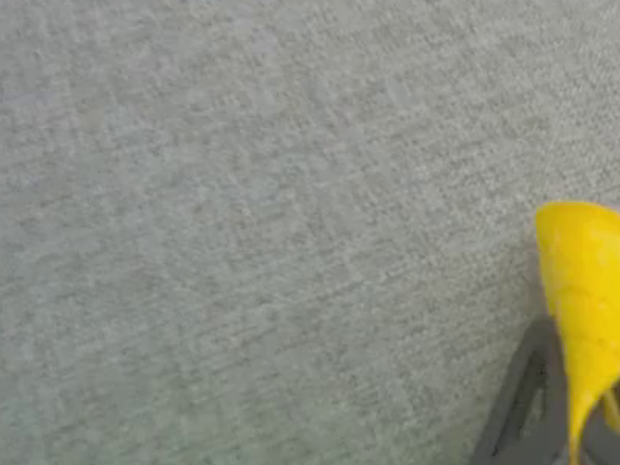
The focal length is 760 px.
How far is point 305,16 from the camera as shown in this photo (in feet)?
0.397

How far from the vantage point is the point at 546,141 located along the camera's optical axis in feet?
0.343

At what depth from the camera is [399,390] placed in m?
0.093

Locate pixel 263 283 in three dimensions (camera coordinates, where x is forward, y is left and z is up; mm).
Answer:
(102, 5, -6)

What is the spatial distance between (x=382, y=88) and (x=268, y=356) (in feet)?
0.138

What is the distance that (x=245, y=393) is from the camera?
9.7cm

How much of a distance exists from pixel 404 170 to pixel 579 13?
0.129 ft

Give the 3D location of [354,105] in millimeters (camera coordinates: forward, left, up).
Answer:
(112, -7, 18)

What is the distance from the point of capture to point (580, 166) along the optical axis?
102 mm

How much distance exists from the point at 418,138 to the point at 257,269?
0.094 ft

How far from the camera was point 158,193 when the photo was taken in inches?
4.39

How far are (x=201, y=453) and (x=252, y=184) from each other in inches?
1.42

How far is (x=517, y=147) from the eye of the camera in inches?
4.13

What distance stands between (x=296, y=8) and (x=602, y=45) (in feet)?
0.154

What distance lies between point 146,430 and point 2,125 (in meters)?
0.049

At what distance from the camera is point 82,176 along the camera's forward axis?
0.376ft

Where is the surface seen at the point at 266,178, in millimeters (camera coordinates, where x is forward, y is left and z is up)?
(109, 5, 7)

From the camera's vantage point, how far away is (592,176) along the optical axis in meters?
0.101
